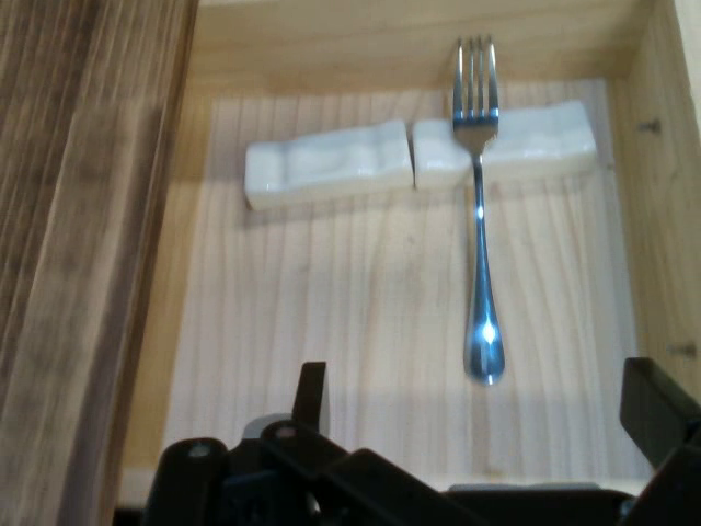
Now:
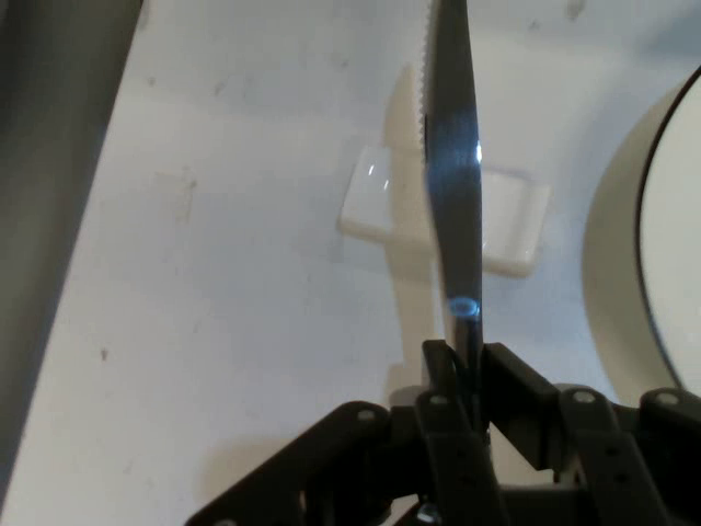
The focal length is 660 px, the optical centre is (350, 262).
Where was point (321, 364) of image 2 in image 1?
out of view
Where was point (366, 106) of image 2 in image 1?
out of view
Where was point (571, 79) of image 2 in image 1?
out of view
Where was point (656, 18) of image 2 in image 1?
out of view
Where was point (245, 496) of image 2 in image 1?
on the gripper
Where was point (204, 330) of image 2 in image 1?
out of view
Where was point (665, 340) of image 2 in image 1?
out of view
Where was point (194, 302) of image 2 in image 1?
out of view
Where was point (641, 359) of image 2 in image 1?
out of view
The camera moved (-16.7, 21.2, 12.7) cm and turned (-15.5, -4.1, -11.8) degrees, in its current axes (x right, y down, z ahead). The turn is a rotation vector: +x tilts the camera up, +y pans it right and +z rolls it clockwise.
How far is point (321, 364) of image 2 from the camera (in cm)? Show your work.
In image 1: out of view, so can't triangulate
Estimated depth ≈ 25.7 cm
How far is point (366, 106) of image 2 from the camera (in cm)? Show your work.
In image 1: out of view, so can't triangulate
Estimated depth ≈ 27.4 cm
